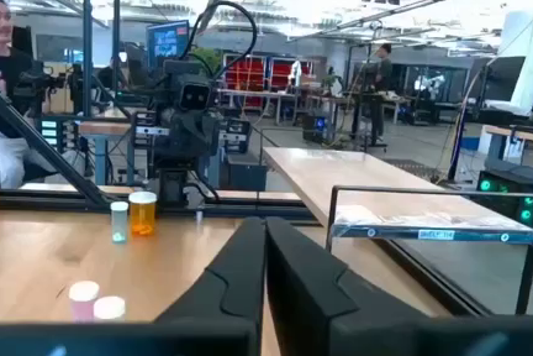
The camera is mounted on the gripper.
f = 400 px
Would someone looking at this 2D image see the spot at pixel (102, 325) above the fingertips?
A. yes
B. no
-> B.
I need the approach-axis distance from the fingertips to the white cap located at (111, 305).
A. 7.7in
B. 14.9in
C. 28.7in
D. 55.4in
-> A.
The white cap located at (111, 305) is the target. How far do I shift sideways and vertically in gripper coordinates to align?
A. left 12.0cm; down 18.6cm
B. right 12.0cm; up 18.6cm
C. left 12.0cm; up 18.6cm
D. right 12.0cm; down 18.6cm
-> A.
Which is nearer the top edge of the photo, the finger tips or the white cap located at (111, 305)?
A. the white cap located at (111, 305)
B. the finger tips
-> B.
